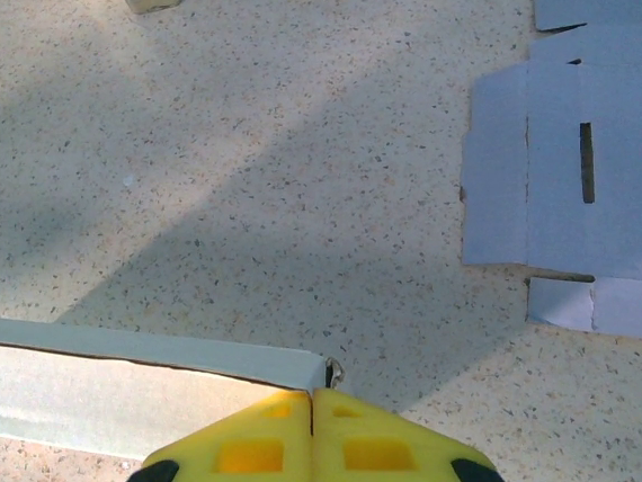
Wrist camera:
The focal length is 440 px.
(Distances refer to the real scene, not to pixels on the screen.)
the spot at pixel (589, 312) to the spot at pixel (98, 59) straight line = 38 cm.
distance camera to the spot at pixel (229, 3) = 35 cm.
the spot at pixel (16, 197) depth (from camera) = 30 cm.
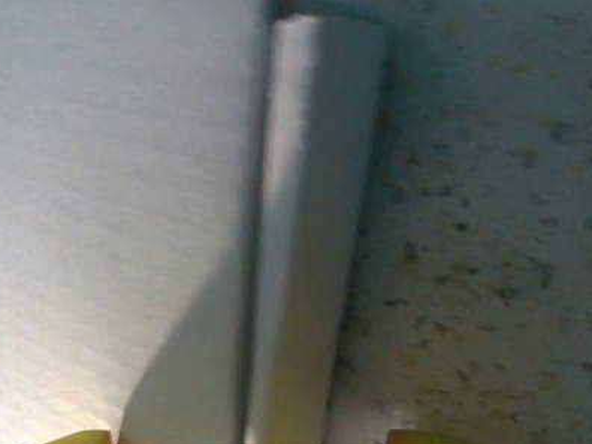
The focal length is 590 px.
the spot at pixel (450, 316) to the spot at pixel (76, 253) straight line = 8 cm.
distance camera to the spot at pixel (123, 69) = 11 cm.
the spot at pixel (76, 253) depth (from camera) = 13 cm.
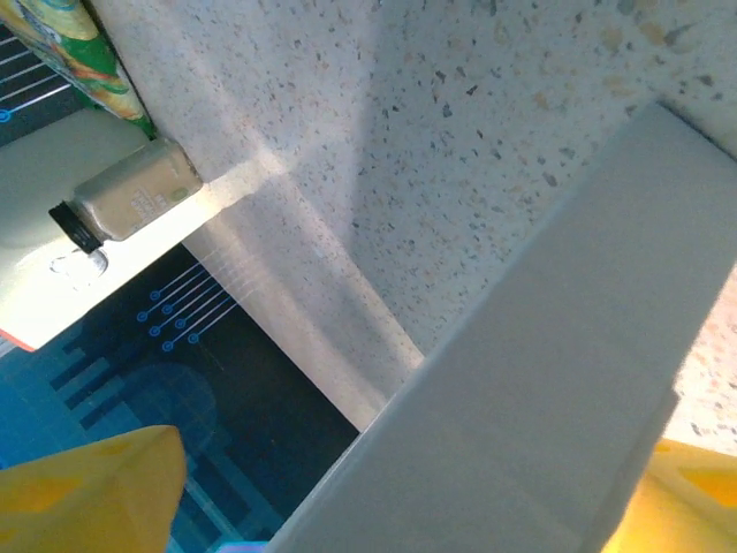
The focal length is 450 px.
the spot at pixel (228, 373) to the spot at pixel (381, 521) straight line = 74 cm.
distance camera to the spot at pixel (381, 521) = 7 cm.
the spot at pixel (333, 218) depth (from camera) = 23 cm.
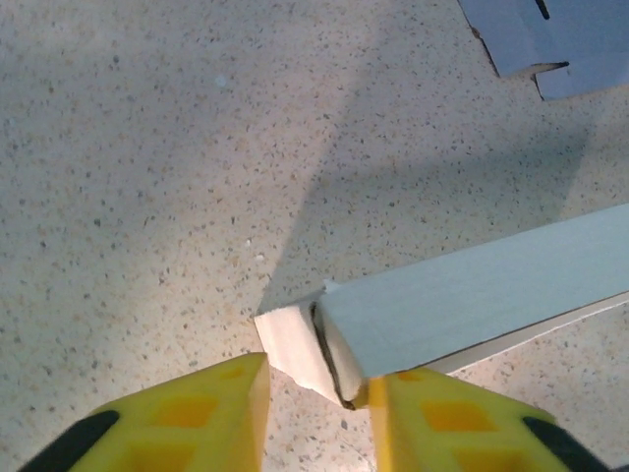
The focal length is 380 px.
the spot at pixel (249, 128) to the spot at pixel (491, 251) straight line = 18 cm.
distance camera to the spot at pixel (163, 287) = 21 cm.
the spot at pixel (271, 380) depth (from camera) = 21 cm.
